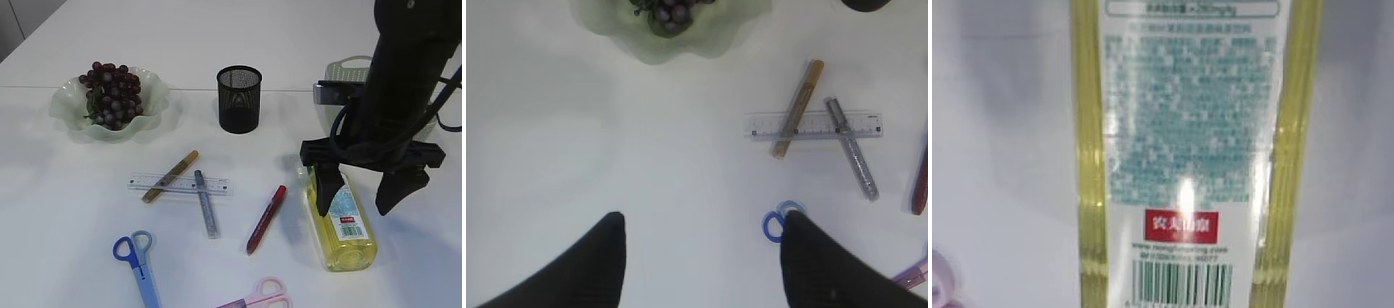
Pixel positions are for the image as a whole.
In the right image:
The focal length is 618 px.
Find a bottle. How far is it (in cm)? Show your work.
Position in the image: (1182, 148)
Edges: (1077, 151), (1302, 151)
Size in the image = 1302 - 1077 = 225 px
Real size: about 5.5 cm
Distance from the camera = focal length * real size / size in the image = 618 * 5.5 / 225 = 15.1 cm
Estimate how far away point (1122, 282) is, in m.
0.16
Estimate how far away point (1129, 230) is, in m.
0.15
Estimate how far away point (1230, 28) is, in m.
0.13
